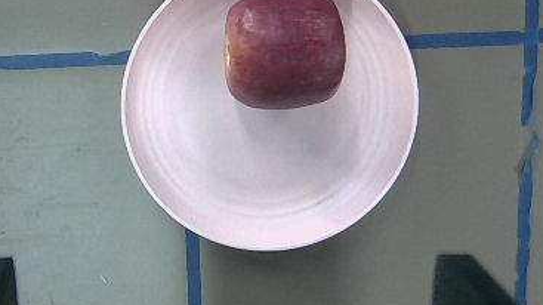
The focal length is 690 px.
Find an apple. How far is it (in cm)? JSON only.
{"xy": [284, 54], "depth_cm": 39.5}
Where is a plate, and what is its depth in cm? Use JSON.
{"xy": [255, 179], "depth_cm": 48.6}
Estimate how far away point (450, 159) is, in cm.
48.8
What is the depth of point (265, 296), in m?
0.506
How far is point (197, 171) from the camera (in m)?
0.483
